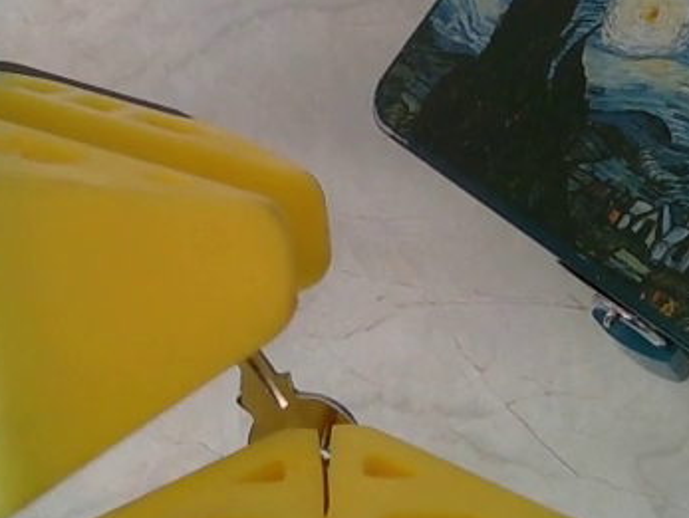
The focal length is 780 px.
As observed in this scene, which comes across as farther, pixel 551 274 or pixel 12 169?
pixel 551 274

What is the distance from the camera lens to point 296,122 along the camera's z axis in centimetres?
35.1

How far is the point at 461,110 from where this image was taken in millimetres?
211

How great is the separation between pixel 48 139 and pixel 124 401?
1.24 inches

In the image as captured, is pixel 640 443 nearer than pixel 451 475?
No

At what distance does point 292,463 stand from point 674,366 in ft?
0.566

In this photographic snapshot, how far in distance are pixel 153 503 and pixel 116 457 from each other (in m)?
0.300

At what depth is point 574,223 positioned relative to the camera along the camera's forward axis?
0.605 ft

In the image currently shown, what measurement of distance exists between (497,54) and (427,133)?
28mm

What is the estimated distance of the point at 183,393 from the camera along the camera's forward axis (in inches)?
3.15

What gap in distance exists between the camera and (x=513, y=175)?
0.197m

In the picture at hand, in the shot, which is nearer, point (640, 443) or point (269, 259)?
point (269, 259)

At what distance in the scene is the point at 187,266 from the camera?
7.8cm

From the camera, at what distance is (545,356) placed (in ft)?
0.847

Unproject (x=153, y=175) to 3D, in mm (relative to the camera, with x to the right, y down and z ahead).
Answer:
(-21, -9, 83)

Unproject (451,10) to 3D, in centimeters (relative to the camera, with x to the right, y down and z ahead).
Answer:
(3.1, -7.2, 22.2)

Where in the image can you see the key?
(275, 393)

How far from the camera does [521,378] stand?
26.1 cm
